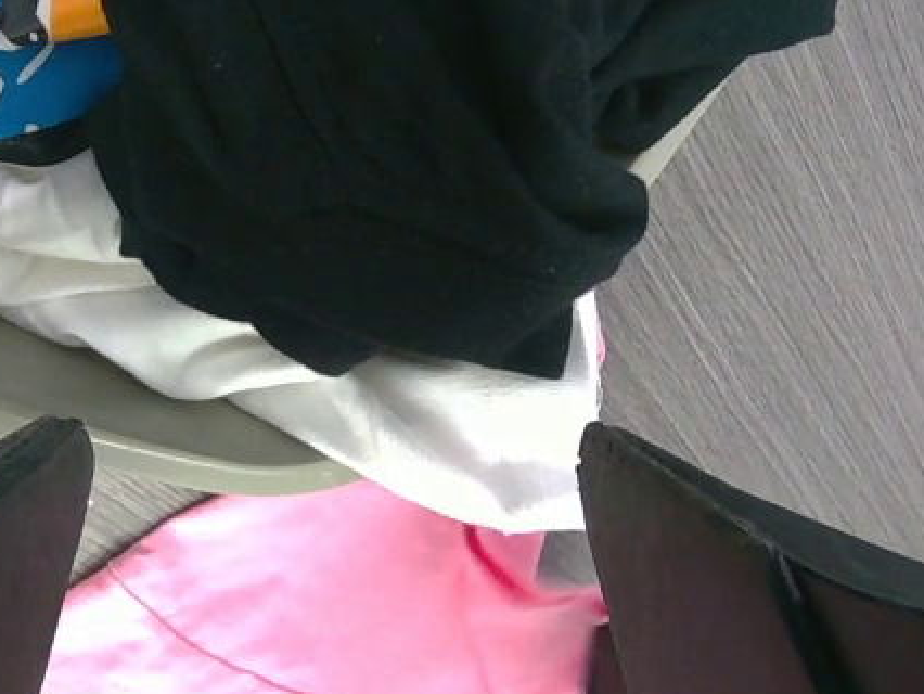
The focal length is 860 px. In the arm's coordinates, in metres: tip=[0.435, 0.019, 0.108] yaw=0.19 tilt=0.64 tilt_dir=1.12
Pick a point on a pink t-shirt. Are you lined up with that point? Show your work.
Pink t-shirt: pixel (345, 669)
Going straight down, the gripper lands at: (258, 355)
Offset right in the picture: about 0.043 m
Offset up in the picture: about -0.145 m
Picture right, in the arm's axes = (cos(yaw), sin(yaw)) = (cos(0.19), sin(0.19)) = (0.982, 0.189)
Picture up, in the arm's axes = (-sin(yaw), cos(yaw)) = (-0.189, 0.982)
Move = offset right * picture right + offset up * picture up = 0.043 * (0.982, 0.189) + (-0.145) * (-0.189, 0.982) = (0.070, -0.134) m
Goal = tip + move = (0.435, 0.019) + (0.070, -0.134) = (0.505, -0.115) m
Distance to move = sqrt(0.070^2 + (-0.134)^2) = 0.151 m
Lined up (within 0.02 m)? 0.151 >= 0.02, so no
